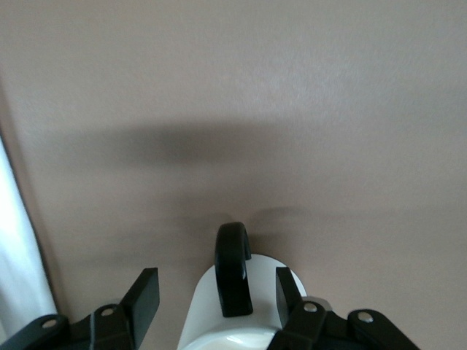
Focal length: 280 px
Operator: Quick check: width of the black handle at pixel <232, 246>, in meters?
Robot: 0.015 m.
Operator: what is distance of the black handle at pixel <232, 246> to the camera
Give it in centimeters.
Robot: 14.5 cm.
